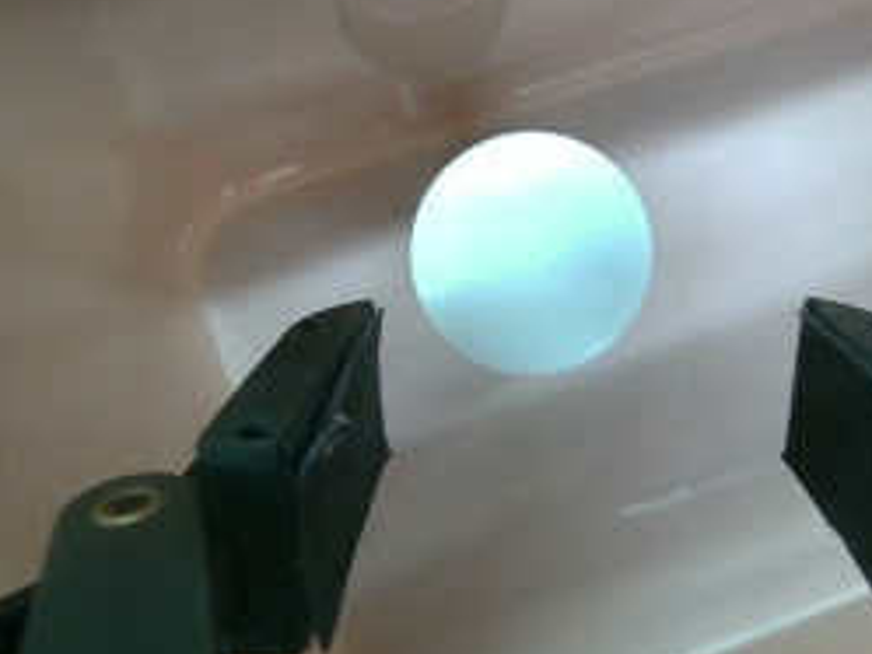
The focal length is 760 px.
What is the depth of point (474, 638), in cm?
18.7
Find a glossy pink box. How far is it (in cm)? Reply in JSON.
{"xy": [36, 204], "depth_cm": 16.5}
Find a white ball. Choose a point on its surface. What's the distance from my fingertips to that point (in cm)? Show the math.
Where the fingertips would meet: pixel (579, 358), depth ~ 11.4 cm
White ball: pixel (534, 250), depth ~ 12.4 cm
Forward = object depth - fingertip depth = 12.4 - 11.4 = 1.0 cm
Right of the fingertips ~ -0.7 cm
Down from the fingertips ~ -1.7 cm
Distance = sqrt(forward**2 + right**2 + down**2) = sqrt(1.0**2 + (-0.7)**2 + (-1.7)**2) = 2.1 cm
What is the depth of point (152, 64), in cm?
16.4
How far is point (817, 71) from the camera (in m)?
0.183
